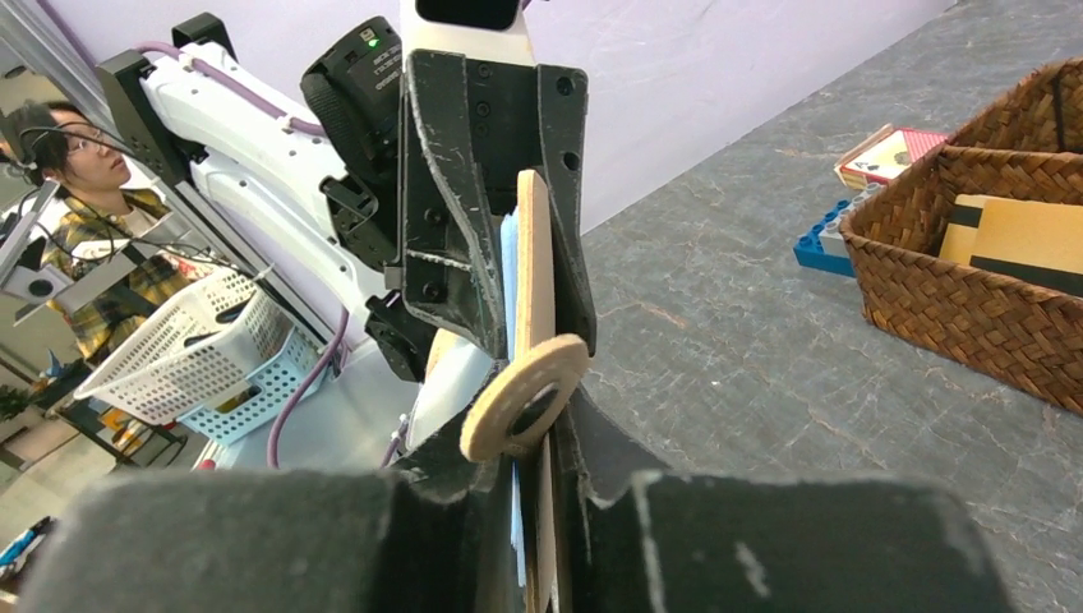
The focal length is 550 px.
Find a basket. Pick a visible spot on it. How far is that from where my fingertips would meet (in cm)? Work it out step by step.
Where the fingertips would meet: pixel (532, 370), depth ≈ 15.0 cm
Basket: pixel (160, 377), depth ≈ 75.7 cm
Forward = object depth - fingertip depth = 75.7 - 15.0 = 60.7 cm
Right of the fingertips ≈ -52.2 cm
Down from the fingertips ≈ 7.9 cm
Distance = sqrt(forward^2 + right^2 + down^2) = sqrt(60.7^2 + (-52.2)^2 + 7.9^2) = 80.4 cm
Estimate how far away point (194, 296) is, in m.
0.99
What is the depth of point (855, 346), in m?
0.37
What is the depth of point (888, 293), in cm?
33.6
